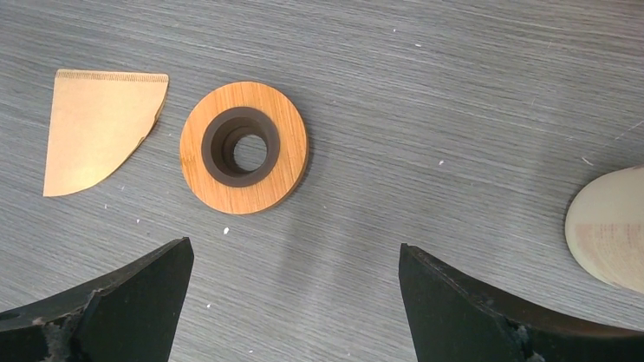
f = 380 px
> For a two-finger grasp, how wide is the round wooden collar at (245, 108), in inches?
3.9 inches
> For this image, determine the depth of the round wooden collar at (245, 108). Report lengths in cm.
27.9 centimetres
